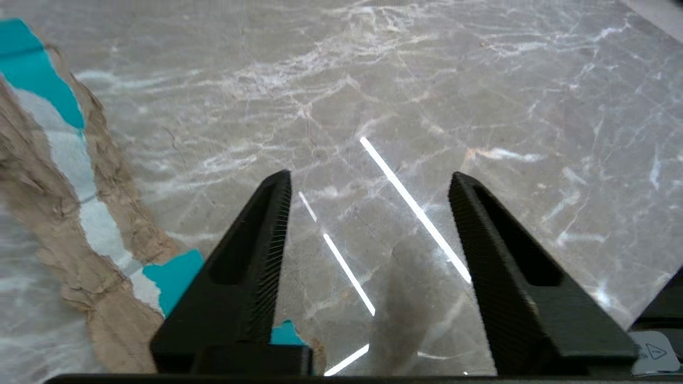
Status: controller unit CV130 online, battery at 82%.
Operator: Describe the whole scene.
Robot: Two black gripper jaws reach in from the bottom of the view over a shiny grey marble-patterned surface with white veins. On the left lies a wrinkled brown, paper-like piece with white and teal areas. Bright white streaks that look like light reflections show on the surface between and near the jaws.
Operator: Guess how far the surface at (118, 175) is from the lens. Answer in mm. Tell me briefly.
Robot: Maybe 169 mm.
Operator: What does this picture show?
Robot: It shows a black two-jaw gripper above a glossy grey marble-look surface, with a crumpled brown, white and teal piece of material on the left.
Operator: What's the range from the camera to the point near (58, 224) (mm)? Tell me briefly.
Robot: It's 151 mm away.
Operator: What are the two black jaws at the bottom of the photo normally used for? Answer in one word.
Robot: Gripping
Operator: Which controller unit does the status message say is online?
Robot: The controller unit online is CV130.
